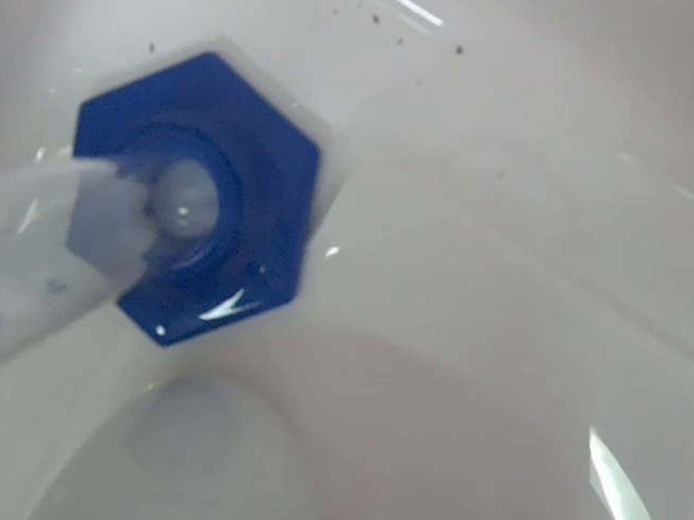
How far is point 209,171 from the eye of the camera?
113mm

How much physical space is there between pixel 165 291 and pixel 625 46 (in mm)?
79

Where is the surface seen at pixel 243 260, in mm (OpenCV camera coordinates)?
(-17, 0, 115)

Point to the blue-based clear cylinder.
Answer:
(195, 199)

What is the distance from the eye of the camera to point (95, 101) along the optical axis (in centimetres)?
11.2

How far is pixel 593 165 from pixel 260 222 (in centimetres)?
5.1

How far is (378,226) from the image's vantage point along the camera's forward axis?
114 mm

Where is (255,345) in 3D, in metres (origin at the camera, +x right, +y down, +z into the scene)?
(-0.015, 0.012, 0.119)

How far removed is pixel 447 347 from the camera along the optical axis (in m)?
0.12

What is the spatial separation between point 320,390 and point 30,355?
0.05 meters

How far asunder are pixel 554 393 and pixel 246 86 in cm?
6.6

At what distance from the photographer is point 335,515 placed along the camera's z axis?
0.404 feet

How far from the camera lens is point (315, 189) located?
0.11 meters

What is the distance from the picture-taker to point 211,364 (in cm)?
12.0

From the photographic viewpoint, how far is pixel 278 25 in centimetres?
10.8
